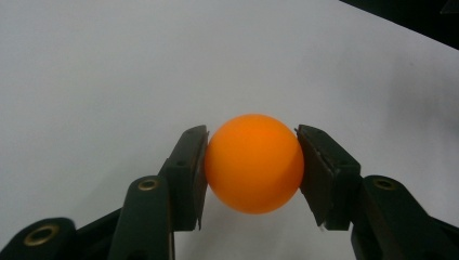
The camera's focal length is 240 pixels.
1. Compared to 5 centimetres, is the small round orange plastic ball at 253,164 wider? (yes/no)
No.
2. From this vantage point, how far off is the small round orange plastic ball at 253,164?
I'd say 6.8 centimetres.
